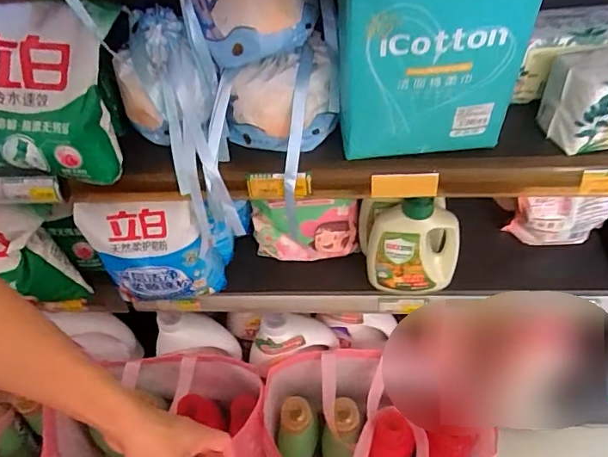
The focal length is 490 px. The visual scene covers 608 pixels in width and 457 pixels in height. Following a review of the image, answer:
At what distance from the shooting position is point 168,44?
669 mm

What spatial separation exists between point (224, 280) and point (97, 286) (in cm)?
25.6

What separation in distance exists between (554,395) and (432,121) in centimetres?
66.4

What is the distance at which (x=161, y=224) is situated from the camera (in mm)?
759

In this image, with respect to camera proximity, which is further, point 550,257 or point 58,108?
point 550,257

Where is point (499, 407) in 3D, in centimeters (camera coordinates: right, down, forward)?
(40.6, 37.2, 101.3)

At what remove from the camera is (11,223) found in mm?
768

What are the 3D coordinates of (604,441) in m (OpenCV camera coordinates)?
(0.803, 0.569, 1.302)

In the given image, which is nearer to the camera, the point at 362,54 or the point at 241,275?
the point at 362,54

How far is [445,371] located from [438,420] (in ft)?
0.42

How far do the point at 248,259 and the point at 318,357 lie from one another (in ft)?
0.81

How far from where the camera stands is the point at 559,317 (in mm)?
908

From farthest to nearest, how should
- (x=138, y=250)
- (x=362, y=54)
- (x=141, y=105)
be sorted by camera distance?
(x=138, y=250) > (x=141, y=105) > (x=362, y=54)

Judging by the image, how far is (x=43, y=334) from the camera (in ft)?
1.28

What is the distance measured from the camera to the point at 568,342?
0.92 metres

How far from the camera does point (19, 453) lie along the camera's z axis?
1007mm

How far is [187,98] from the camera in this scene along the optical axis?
0.66 m

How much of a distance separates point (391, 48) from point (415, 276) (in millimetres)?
413

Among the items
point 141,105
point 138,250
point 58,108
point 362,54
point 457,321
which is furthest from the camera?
point 457,321

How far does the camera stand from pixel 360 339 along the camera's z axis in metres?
1.04

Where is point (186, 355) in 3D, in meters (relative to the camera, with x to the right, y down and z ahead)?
(-0.238, 0.256, 0.982)

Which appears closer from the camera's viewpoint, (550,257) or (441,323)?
(550,257)

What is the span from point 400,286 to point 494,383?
1.135ft
